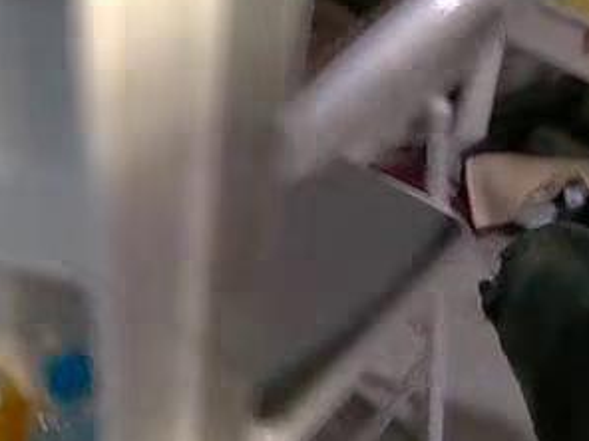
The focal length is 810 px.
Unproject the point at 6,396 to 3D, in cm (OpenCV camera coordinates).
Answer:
(-17.5, 10.7, 47.4)

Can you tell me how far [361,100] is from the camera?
397mm

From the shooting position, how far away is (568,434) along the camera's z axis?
8.9cm

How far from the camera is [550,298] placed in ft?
0.304

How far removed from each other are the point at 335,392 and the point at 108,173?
0.401m

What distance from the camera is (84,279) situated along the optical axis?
34.2cm

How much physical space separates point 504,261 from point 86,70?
0.199 meters

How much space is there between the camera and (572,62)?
1.345m

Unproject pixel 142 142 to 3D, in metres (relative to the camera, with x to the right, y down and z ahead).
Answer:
(-0.059, -0.030, 0.307)

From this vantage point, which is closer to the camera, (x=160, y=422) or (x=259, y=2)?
(x=259, y=2)

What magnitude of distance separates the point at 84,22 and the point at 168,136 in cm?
6.9

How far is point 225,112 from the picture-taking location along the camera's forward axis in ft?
1.119

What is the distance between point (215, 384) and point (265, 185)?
13.7cm

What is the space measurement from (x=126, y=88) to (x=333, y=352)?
41.7 centimetres

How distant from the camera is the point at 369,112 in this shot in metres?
0.408

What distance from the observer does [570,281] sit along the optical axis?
9.0 centimetres

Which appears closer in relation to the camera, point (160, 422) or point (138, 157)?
point (138, 157)

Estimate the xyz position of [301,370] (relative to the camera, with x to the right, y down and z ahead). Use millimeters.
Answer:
(4, 116, 632)

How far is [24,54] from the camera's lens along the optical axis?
1.161ft

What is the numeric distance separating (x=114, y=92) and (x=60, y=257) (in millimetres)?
98
